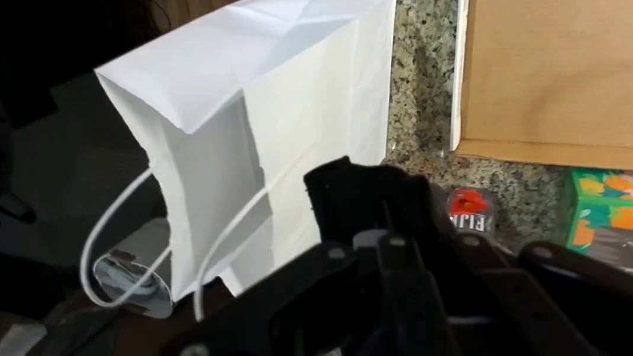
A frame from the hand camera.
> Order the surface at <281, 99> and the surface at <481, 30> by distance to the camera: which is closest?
It's the surface at <281, 99>.
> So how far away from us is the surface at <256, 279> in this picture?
About 392 millimetres from the camera.
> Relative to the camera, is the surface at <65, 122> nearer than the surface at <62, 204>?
yes
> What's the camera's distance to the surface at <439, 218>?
I'd estimate 146 millimetres.
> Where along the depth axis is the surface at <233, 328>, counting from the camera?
About 92 millimetres.
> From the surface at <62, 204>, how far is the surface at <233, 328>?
Close to 2762 millimetres.
